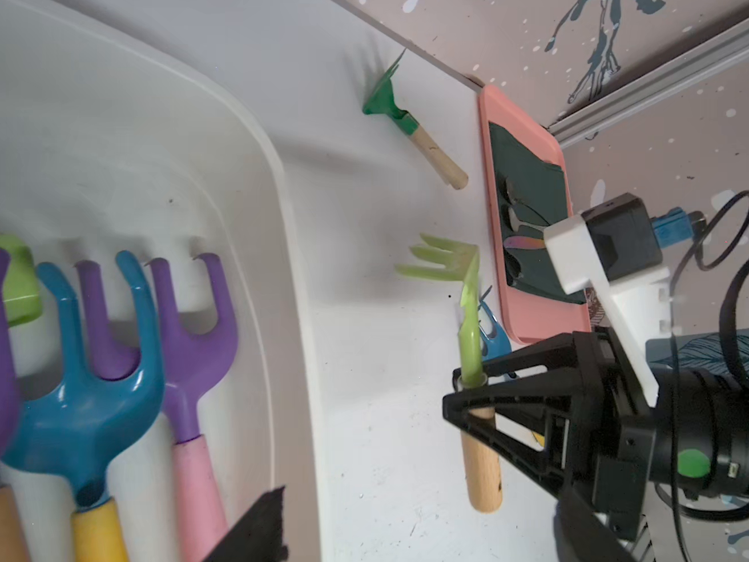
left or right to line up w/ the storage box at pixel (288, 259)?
Left
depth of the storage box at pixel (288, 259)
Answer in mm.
About 220 mm
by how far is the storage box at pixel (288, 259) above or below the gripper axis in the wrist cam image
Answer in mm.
Up by 2 mm
